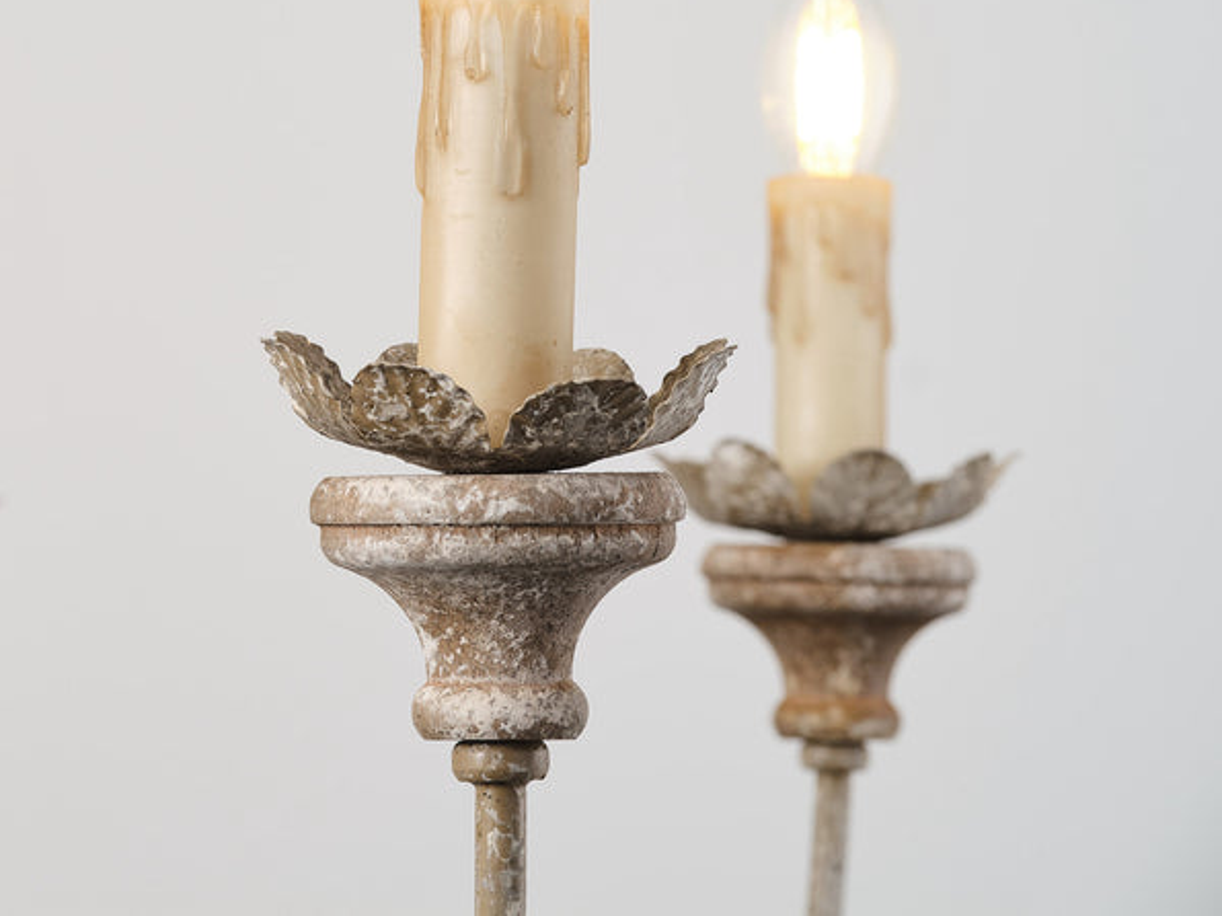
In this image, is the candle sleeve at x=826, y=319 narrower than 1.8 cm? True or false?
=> false
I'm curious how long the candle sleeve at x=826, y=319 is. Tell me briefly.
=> Looks like 8.9 cm.
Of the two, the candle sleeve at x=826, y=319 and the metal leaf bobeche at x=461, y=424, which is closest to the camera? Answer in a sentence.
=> The metal leaf bobeche is closer.
